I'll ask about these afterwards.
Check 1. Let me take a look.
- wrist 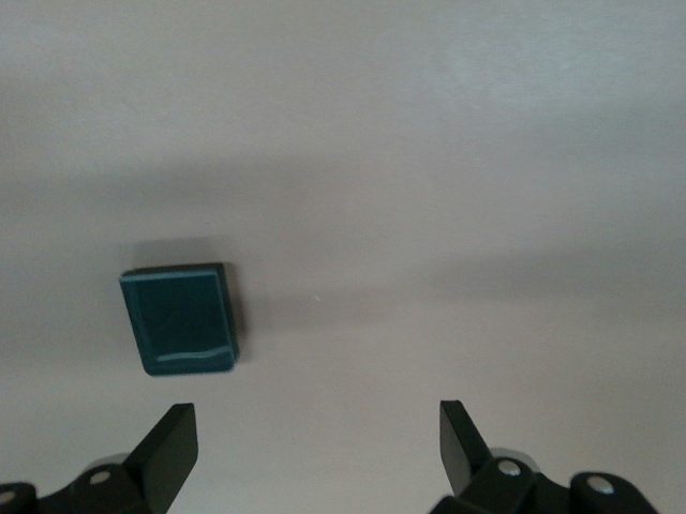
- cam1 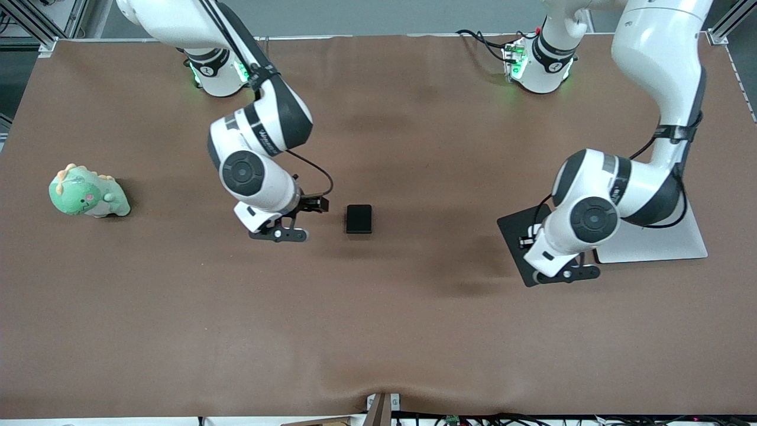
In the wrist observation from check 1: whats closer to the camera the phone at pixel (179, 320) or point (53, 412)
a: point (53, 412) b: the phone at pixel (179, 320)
b
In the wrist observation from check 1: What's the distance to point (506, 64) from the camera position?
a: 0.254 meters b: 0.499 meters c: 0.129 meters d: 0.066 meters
a
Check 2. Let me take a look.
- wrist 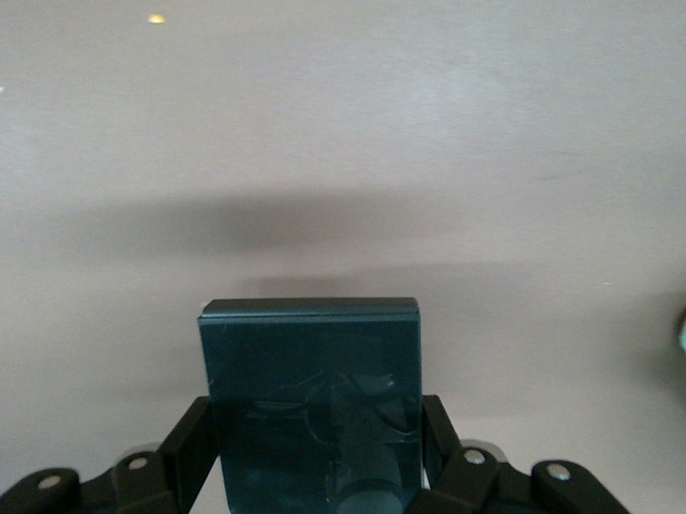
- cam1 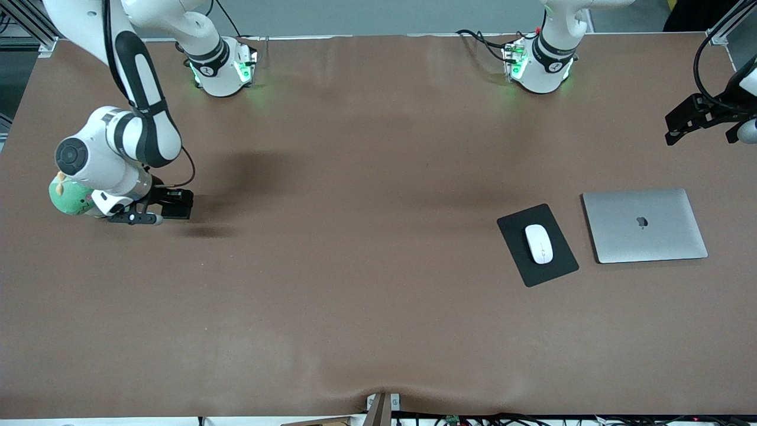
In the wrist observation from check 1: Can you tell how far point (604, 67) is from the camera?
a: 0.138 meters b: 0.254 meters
b
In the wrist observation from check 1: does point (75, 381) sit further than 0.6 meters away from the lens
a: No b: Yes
a
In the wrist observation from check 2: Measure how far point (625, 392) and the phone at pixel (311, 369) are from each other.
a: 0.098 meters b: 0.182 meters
b
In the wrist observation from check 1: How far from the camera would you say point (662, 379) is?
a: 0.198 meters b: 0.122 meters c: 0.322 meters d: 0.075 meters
c
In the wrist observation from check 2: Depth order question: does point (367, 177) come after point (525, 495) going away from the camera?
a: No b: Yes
b
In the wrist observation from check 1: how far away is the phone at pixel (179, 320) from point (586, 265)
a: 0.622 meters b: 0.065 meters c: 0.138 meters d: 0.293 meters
d
